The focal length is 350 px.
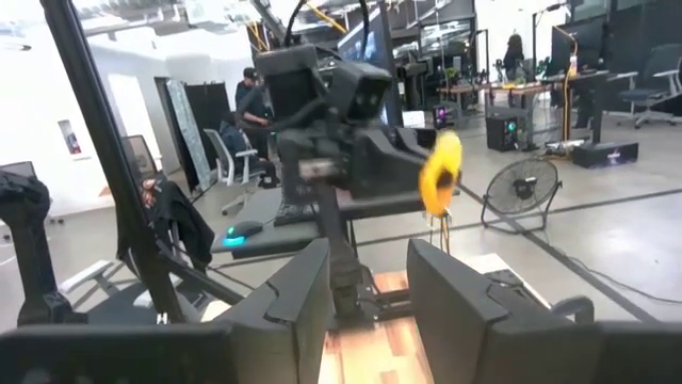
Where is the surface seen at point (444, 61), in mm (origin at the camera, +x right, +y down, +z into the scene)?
(1809, -2237, 5803)

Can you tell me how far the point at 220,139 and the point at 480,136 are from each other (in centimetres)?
430.4

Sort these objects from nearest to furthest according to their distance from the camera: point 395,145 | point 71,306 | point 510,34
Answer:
point 395,145
point 71,306
point 510,34

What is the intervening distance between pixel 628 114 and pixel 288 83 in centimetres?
645.9

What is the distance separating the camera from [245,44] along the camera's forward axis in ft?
17.507

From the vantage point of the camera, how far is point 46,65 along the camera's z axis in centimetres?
452.5

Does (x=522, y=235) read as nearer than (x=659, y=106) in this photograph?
Yes

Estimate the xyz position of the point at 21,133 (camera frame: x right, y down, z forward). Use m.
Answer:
(-4.186, -0.798, 4.539)

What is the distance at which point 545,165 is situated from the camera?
267.3 cm

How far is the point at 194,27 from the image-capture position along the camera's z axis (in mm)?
5107

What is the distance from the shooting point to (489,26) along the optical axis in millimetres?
5419

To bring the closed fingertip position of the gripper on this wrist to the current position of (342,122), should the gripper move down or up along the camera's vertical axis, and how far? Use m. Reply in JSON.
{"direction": "up", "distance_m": 0.085}

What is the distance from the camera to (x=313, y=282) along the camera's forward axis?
0.073 metres

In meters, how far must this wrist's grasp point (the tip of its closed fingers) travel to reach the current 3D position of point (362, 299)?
0.668

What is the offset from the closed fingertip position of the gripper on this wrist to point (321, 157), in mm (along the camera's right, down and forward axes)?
(-24, -50, 185)

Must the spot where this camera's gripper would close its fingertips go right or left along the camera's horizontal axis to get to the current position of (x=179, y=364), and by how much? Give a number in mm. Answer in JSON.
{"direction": "left", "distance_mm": 27}

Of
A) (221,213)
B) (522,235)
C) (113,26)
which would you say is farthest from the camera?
(113,26)

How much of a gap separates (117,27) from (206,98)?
1448 mm

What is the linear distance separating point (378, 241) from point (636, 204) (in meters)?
2.148

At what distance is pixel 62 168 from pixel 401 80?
5.424m

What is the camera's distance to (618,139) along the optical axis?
4.494 meters

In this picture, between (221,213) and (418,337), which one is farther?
(221,213)

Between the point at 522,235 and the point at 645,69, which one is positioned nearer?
the point at 522,235

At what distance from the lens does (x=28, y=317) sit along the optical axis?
0.657 m

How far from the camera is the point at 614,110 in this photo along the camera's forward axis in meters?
5.062

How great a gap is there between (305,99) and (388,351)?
0.508 meters

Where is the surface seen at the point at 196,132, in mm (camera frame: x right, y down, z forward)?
(-2084, -904, 5090)
